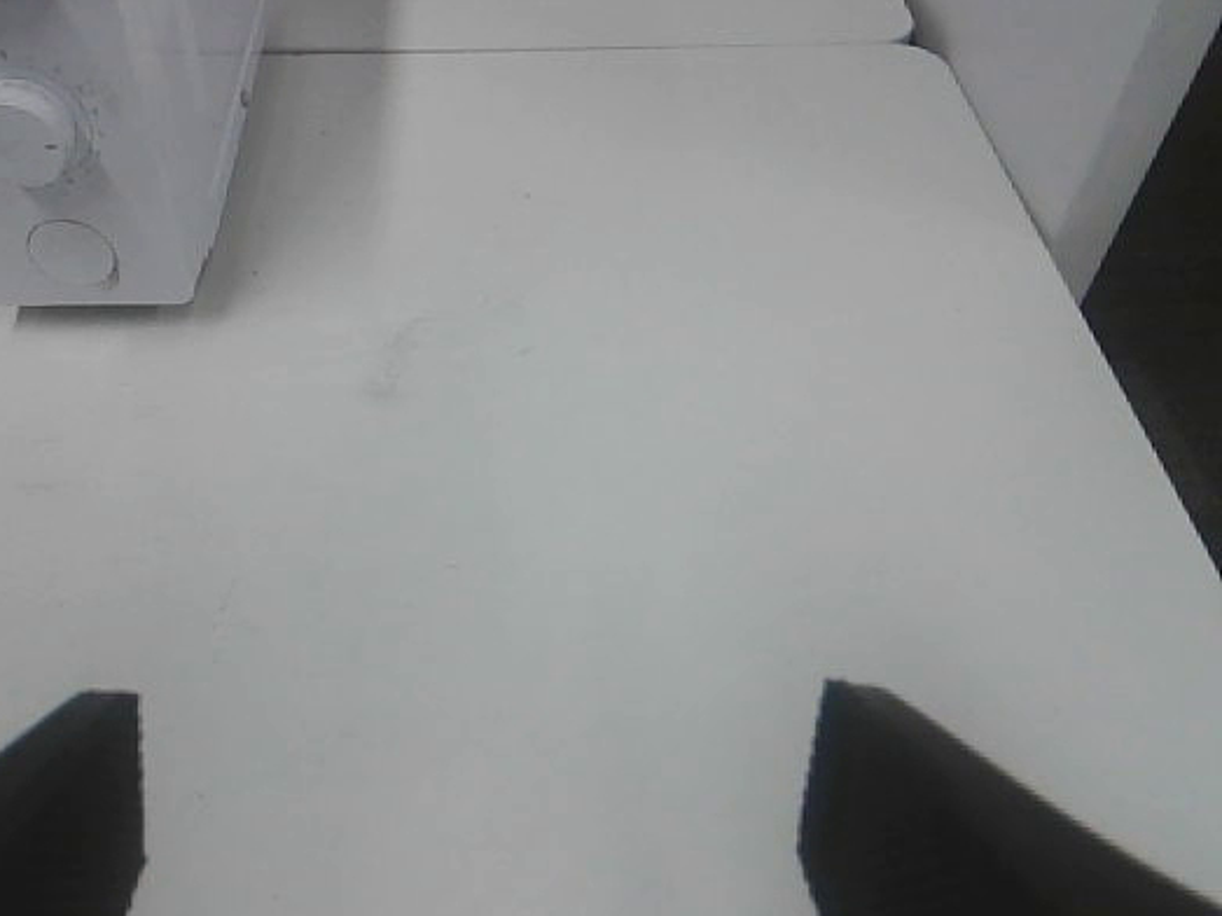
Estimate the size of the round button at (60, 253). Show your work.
Physical size ≈ 3.7 cm
Opposite edges: (29, 253), (115, 253)
Size in the image = 115 − 29 = 86 px
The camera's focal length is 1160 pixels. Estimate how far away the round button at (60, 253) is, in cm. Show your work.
Depth = focal length × physical size / size in the image = 1160 × 3.7 / 86 = 49.9 cm
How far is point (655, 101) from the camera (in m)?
0.65
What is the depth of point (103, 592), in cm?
43.7
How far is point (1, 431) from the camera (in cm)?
49.4
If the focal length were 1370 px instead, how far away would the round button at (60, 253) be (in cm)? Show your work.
Depth = focal length × physical size / size in the image = 1370 × 3.7 / 86 = 58.9 cm
